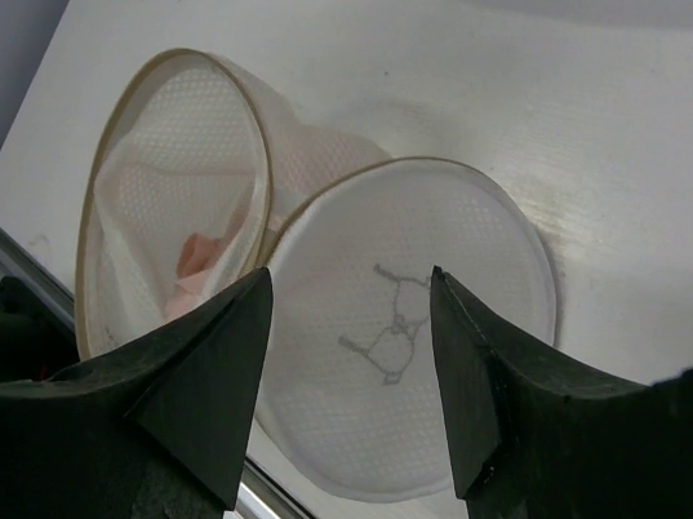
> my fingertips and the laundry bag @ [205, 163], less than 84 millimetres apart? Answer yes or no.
no
